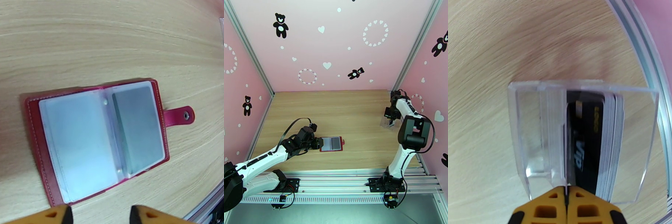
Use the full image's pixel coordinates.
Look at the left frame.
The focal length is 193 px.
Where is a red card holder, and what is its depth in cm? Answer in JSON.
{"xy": [96, 140], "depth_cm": 17.9}
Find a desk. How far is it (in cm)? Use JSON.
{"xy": [50, 30], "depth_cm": 17.1}
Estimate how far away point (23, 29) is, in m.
0.158
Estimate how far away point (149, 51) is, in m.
0.232
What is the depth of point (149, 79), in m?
0.228
